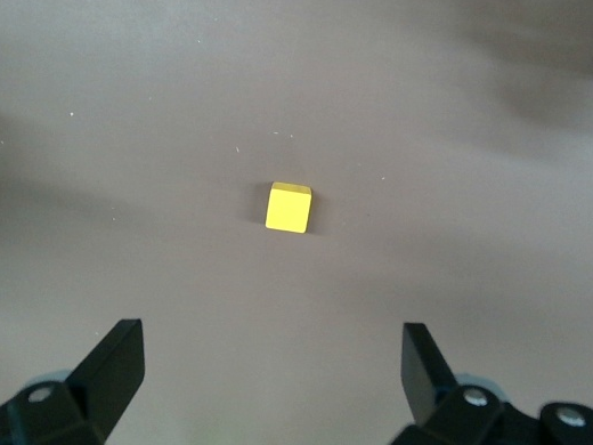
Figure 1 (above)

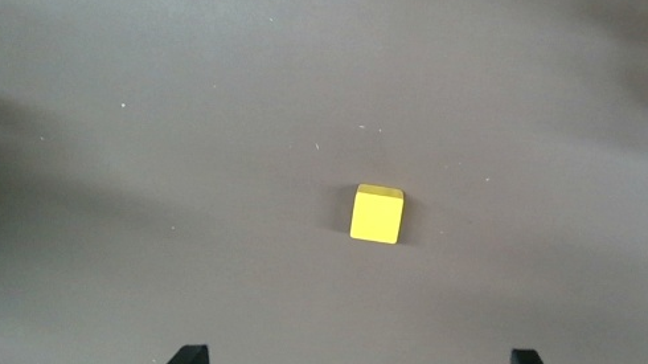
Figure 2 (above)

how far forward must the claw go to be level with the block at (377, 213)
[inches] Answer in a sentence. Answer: The forward offset of the block at (377, 213) from the gripper's fingertips along the gripper's axis is 14.4 inches.
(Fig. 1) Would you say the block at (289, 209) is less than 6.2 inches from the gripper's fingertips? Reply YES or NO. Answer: NO
